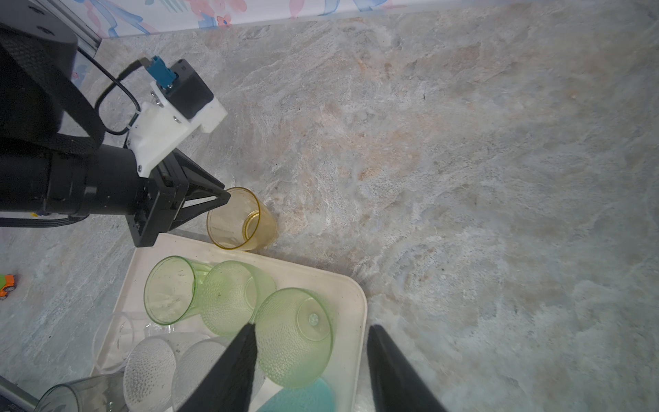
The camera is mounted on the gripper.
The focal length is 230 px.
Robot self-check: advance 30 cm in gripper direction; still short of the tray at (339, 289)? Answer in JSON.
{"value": false}

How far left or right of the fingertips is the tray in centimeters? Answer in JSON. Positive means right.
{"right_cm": 3.9}

